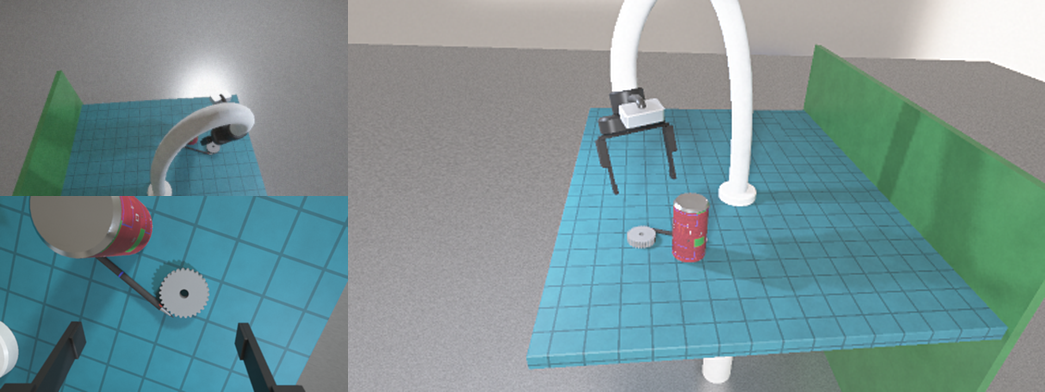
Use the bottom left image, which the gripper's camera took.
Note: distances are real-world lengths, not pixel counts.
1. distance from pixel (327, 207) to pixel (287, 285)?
My estimate is 9.2 cm.
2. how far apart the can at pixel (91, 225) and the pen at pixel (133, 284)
Straight line: 12.7 cm.
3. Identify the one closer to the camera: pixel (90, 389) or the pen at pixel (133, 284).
That would be the pen at pixel (133, 284).
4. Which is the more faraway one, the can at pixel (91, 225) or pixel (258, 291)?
Farther: pixel (258, 291)
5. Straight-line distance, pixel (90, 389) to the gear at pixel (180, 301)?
About 18.1 cm.
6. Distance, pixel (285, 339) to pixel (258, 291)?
It's about 7.0 cm.
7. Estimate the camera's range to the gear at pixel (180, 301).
It's roughly 26.9 cm from the lens.
